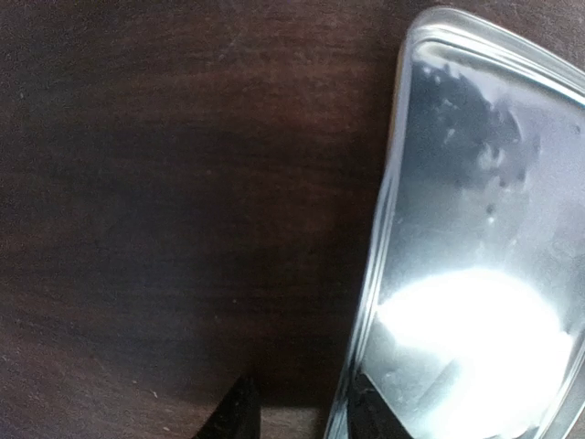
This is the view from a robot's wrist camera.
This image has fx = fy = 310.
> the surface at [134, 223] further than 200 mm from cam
no
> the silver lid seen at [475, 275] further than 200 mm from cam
no
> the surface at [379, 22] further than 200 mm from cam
no
